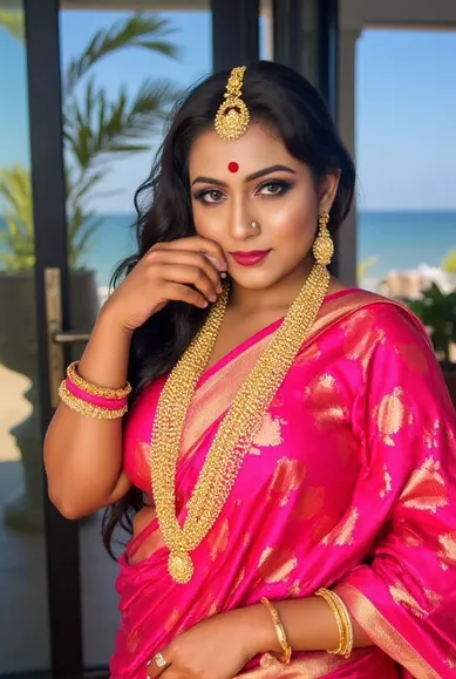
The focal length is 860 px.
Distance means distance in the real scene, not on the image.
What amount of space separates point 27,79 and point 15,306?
58cm

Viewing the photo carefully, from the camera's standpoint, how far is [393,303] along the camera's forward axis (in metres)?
1.06

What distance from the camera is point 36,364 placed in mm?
2299

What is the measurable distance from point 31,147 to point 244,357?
1244mm

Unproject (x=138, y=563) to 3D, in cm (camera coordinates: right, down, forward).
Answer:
(-12, 30, 114)

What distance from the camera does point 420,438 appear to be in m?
0.99

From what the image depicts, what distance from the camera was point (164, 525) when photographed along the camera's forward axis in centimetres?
107

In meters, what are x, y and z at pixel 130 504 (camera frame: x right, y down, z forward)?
(-0.14, 0.24, 1.26)

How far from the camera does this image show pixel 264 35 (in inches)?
88.3

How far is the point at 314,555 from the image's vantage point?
1.04 meters

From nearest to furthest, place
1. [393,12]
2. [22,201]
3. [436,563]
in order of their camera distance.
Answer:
[436,563], [22,201], [393,12]

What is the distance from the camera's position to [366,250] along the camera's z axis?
2448 cm

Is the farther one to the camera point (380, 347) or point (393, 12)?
point (393, 12)

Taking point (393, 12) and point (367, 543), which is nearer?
point (367, 543)

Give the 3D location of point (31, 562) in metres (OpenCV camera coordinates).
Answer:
(-0.55, 0.63, 2.40)

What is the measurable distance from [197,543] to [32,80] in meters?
1.43

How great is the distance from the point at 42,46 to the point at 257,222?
128 cm

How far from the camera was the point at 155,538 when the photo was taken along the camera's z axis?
1.13 metres

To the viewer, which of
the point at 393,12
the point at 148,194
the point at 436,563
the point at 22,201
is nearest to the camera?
the point at 436,563

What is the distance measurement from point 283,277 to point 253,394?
0.56 feet

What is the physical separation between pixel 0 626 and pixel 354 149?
3047 millimetres

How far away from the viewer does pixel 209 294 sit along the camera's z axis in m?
1.05

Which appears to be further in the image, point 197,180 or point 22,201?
point 22,201
